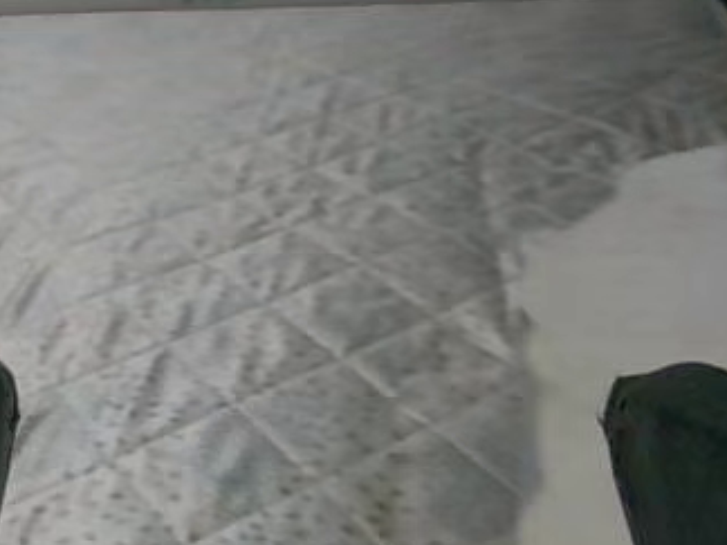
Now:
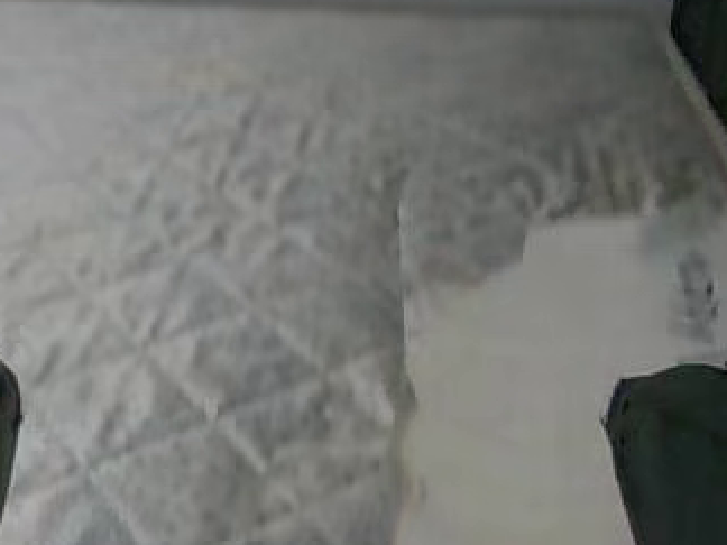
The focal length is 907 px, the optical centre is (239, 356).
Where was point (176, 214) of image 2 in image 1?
[275, 190]
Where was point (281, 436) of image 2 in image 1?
[404, 368]
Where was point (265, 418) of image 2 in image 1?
[388, 354]
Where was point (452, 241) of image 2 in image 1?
[535, 198]
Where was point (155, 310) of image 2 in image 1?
[273, 271]
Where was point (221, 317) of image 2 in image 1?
[333, 273]
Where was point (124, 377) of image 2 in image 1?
[255, 327]
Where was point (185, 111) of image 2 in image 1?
[268, 101]
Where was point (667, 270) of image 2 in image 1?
out of view
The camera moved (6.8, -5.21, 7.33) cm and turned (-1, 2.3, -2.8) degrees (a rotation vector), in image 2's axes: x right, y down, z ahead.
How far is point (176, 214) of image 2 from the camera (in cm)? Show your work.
Match in image 1: (275, 190)
Lens distortion: small
Corrected for the turn = (275, 190) rotated by (1, -2.3, 2.8) degrees = (247, 175)
Parallax in x = 247 - 176 = 71 px
Pixels from centre = 247 - 239 = 8 px
Depth = (focal length * move right - pixels from centre * move ahead) / parallax = (907 * 6.8 - 8 * 7.33) / 71 = (6167.6 - 58.64) / 71 = 6108.96 / 71 = 86.0 cm
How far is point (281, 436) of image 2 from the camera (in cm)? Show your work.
Match in image 1: (404, 368)
Lens distortion: small
Corrected for the turn = (404, 368) rotated by (1, -2.3, 2.8) degrees = (366, 359)
Parallax in x = 366 - 281 = 85 px
Pixels from centre = 366 - 239 = 127 px
Depth = (focal length * move right - pixels from centre * move ahead) / parallax = (907 * 6.8 - 127 * 7.33) / 85 = (6167.6 - 930.91) / 85 = 5236.69 / 85 = 61.6 cm
